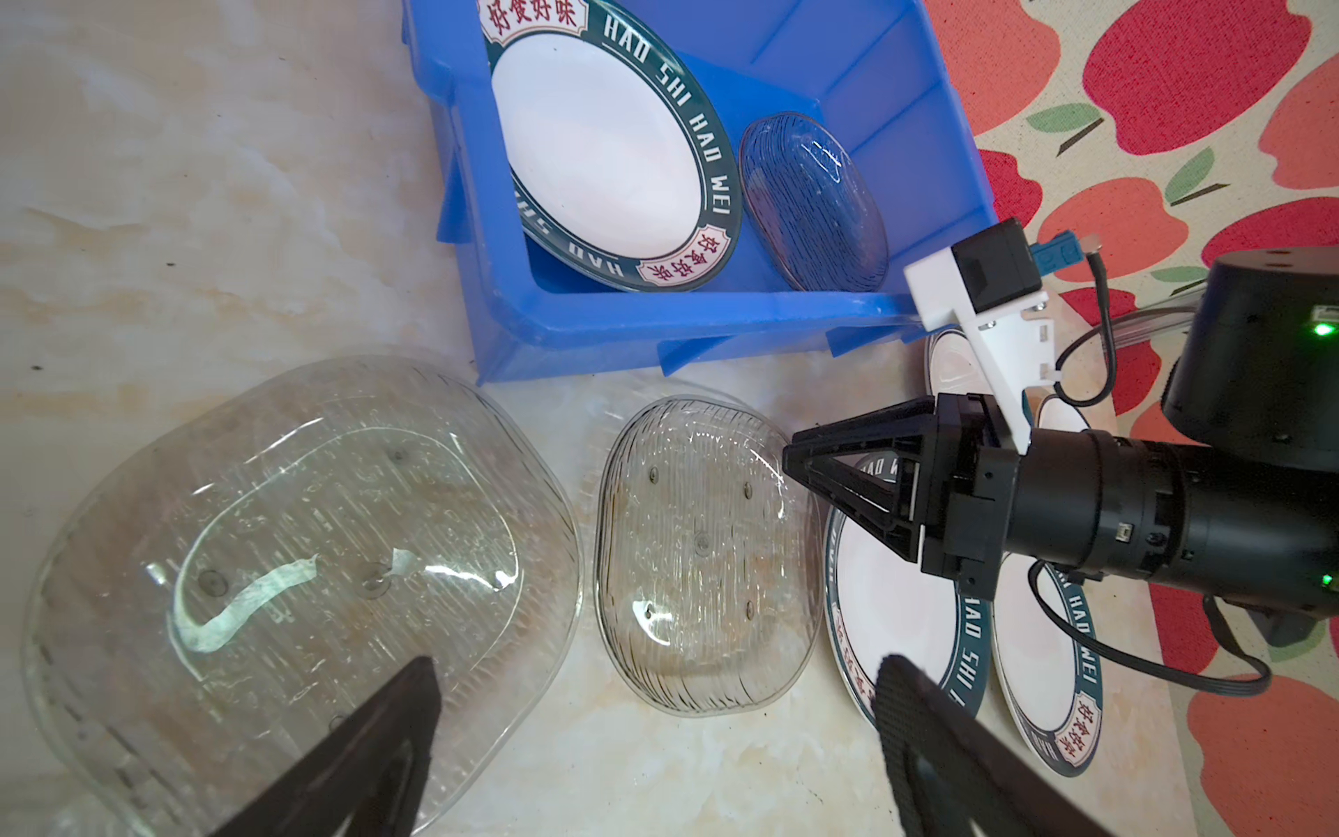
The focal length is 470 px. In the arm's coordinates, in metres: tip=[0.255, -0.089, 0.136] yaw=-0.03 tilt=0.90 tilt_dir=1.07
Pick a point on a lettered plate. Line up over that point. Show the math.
Lettered plate: pixel (625, 172)
Going straight down, the gripper lands at: (504, 624)
Offset right in the picture ≈ 0.042 m
Offset up in the picture ≈ 0.227 m
Picture right, in the arm's axes = (cos(yaw), sin(yaw)) = (cos(-0.03), sin(-0.03)) = (1.000, -0.030)
Picture up, in the arm's axes = (-sin(yaw), cos(yaw)) = (0.030, 1.000)
Move = offset right × picture right + offset up × picture up = 0.042 × (1.000, -0.030) + 0.227 × (0.030, 1.000) = (0.049, 0.226) m
Target = tip + move = (0.255, -0.089) + (0.049, 0.226) = (0.304, 0.137) m
Distance to move = √(0.049² + 0.226²) = 0.231 m
Lined up before the move (within 0.02 m)? 0.231 ≥ 0.02, so no
